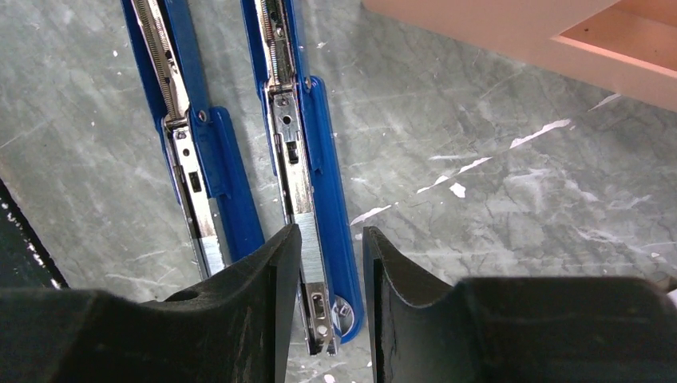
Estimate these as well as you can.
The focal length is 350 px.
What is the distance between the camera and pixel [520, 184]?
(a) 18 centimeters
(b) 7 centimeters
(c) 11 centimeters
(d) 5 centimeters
(a)
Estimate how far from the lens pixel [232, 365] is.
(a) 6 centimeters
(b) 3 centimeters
(a)
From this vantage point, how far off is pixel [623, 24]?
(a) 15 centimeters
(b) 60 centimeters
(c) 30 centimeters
(a)
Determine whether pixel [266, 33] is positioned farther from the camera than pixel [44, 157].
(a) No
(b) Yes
(a)
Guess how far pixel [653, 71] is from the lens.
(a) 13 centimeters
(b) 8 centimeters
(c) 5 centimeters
(a)
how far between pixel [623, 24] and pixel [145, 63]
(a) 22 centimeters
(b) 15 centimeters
(a)
